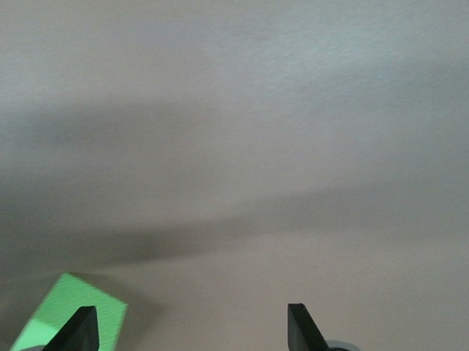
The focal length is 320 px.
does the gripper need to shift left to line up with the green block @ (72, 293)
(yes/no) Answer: yes
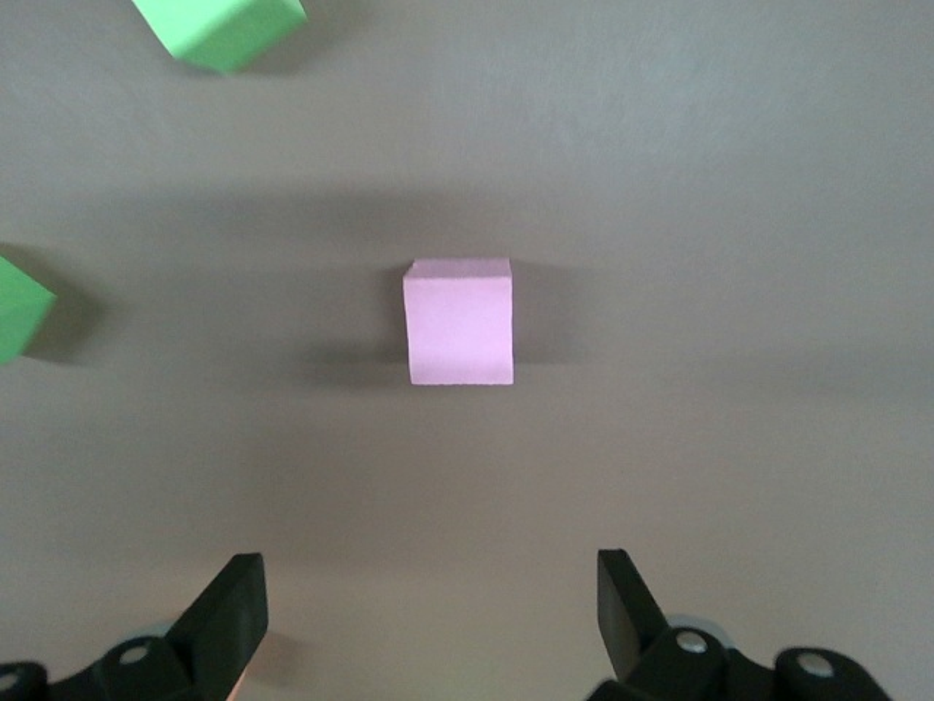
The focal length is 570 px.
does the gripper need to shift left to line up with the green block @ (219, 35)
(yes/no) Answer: yes
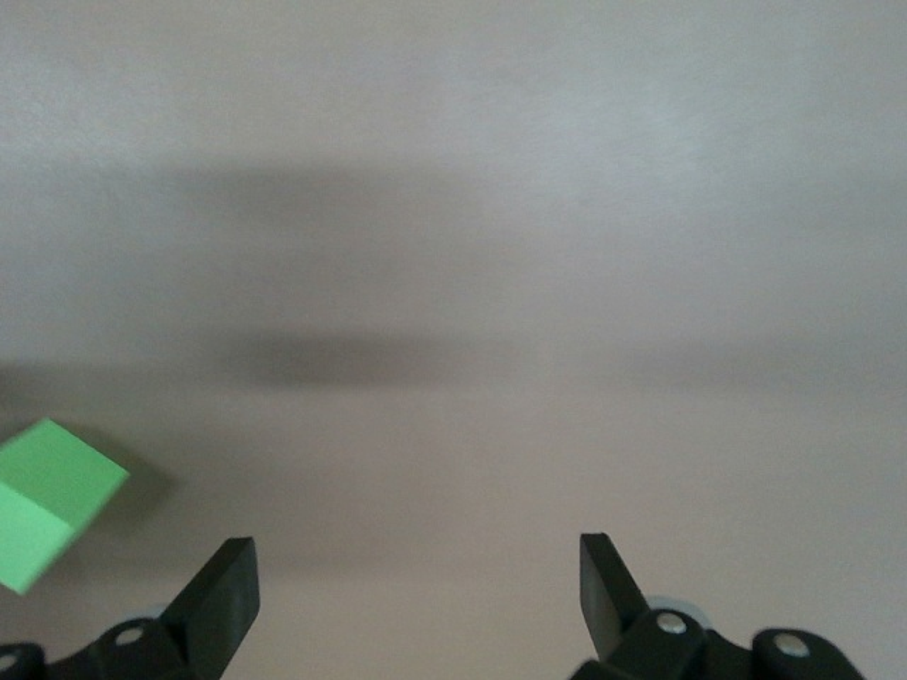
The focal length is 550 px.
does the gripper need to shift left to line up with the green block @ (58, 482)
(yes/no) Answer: yes
